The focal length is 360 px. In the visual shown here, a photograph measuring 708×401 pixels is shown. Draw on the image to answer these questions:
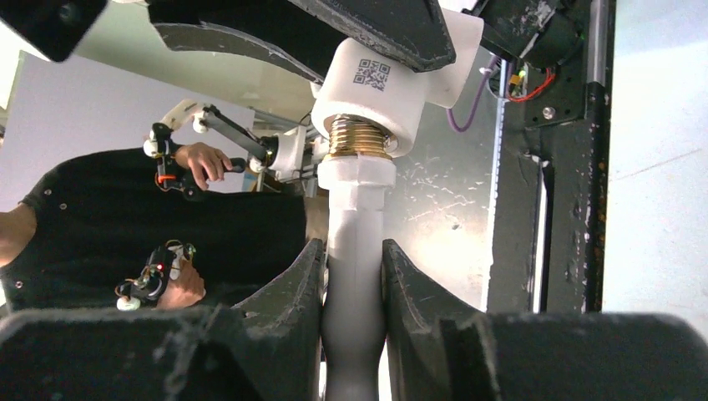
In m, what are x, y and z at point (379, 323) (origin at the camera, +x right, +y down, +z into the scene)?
(0.007, 0.038, 0.112)

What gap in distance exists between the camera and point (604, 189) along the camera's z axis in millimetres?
382

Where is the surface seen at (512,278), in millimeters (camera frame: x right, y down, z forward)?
(194, 97, 447)

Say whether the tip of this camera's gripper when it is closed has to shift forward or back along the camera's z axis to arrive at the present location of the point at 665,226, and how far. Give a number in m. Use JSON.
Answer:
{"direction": "forward", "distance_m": 0.181}

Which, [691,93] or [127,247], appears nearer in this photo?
[691,93]

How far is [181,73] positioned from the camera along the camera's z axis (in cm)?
186.9

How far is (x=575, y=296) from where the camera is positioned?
1.257 ft

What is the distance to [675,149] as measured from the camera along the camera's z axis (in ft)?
1.092

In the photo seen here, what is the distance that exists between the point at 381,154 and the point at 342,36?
69mm

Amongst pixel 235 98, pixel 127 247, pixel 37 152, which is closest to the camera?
pixel 127 247

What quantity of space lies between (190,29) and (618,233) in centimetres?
41.0

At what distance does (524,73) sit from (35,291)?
3.461ft

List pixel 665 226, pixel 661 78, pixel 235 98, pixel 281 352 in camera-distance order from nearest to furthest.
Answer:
pixel 281 352 < pixel 665 226 < pixel 661 78 < pixel 235 98

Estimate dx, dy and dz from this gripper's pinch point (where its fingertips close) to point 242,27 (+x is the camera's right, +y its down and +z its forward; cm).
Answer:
(-4.8, -9.2, 0.2)

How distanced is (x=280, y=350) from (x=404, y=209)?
596 millimetres

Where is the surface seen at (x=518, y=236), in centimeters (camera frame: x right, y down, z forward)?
(20.2, 4.4, 45.0)

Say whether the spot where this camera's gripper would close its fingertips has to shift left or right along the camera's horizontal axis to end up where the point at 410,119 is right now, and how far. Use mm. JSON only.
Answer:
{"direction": "right", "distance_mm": 18}

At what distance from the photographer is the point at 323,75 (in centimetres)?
15.0

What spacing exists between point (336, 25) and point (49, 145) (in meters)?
2.016

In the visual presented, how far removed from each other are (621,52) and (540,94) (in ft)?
0.293

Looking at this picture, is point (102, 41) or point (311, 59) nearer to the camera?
point (311, 59)

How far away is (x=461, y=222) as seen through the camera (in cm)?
53.3

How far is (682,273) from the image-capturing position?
1.032ft

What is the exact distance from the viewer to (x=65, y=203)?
875mm

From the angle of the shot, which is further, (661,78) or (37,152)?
(37,152)

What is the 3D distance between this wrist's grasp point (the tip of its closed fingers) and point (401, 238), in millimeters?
501

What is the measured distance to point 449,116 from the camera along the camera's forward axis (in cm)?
58.8
